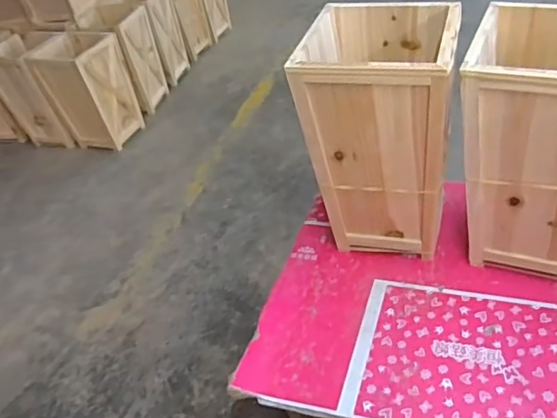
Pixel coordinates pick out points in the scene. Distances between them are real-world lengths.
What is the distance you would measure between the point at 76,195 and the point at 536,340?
5.902ft

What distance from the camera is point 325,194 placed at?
98.8 cm

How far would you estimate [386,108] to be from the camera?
0.807m

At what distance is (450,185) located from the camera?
1139mm

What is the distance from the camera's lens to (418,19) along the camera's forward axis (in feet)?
2.963

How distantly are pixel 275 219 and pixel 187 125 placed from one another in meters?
0.784

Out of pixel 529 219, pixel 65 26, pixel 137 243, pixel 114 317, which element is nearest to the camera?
pixel 529 219

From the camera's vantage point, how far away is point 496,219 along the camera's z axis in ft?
2.892

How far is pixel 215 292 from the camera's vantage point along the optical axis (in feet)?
5.278

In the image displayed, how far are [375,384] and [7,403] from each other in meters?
1.061

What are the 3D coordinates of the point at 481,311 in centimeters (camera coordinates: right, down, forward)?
(37.9, 18.8, 91.6)

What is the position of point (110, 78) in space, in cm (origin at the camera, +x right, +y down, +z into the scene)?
(-64.9, -52.6, 215.9)

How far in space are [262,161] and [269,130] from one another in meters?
0.221

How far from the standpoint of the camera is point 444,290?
963 millimetres

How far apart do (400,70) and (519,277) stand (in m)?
0.484

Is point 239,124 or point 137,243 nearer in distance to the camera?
point 137,243

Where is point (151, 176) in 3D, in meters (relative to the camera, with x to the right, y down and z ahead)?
(-0.485, -0.140, 2.161)

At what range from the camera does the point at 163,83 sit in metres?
2.517

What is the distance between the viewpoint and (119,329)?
1593 mm

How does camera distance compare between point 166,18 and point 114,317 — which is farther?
point 166,18

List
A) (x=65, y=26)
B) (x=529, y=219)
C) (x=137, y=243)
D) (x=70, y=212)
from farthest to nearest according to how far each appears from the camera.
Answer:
(x=65, y=26) → (x=70, y=212) → (x=137, y=243) → (x=529, y=219)

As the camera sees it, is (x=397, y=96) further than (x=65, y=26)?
No

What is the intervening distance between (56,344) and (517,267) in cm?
129.1
